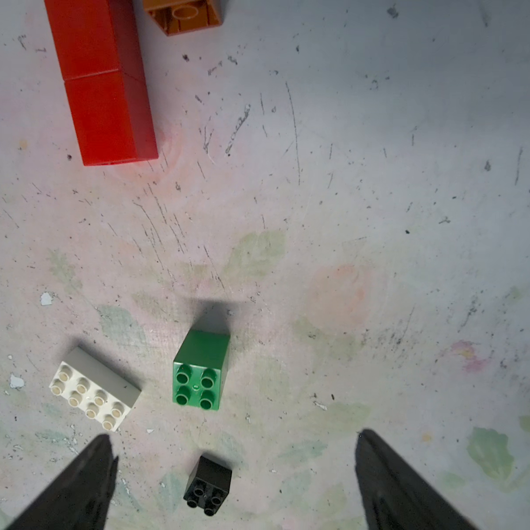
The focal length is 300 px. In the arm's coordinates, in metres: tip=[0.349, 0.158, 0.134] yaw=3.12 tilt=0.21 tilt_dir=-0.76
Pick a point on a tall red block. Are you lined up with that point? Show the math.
Tall red block: pixel (95, 32)
Spot straight below the gripper: (257, 292)
Error right in the image: about -0.081 m
Error up in the image: about 0.136 m
Image right, in the arm's axes = (cos(yaw), sin(yaw)) = (cos(3.12), sin(3.12)) = (-1.000, 0.022)
Image up, in the arm's axes = (-sin(yaw), cos(yaw)) = (-0.022, -1.000)
Move = error right * image right + error up * image up = -0.081 * (-1.000, 0.022) + 0.136 * (-0.022, -1.000) = (0.078, -0.138) m
New position = tip + move = (0.349, 0.158) + (0.078, -0.138) = (0.427, 0.020) m
Distance to move = sqrt(0.078^2 + (-0.138)^2) = 0.159 m
Lined up (within 0.02 m)? 0.159 >= 0.02, so no
